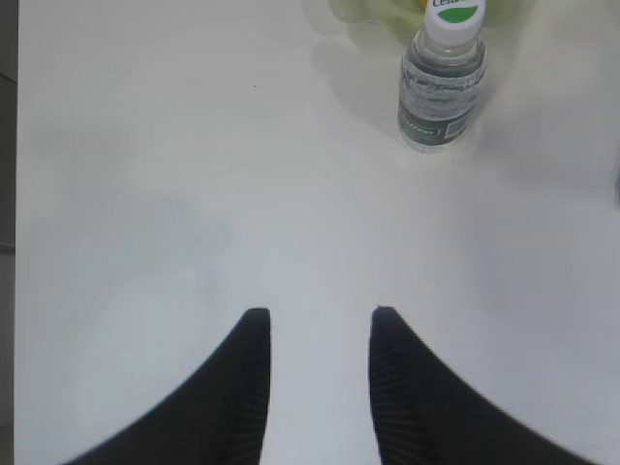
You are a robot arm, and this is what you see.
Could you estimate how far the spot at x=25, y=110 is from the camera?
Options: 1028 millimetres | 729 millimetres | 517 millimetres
517 millimetres

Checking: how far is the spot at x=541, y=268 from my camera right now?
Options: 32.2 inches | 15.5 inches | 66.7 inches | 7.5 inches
15.5 inches

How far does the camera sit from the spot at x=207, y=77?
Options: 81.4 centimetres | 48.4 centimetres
48.4 centimetres

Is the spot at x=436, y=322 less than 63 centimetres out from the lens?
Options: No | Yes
Yes

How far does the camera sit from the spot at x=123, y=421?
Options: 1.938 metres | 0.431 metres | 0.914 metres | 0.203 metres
0.431 metres

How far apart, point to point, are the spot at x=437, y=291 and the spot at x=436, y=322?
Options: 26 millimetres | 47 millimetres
26 millimetres

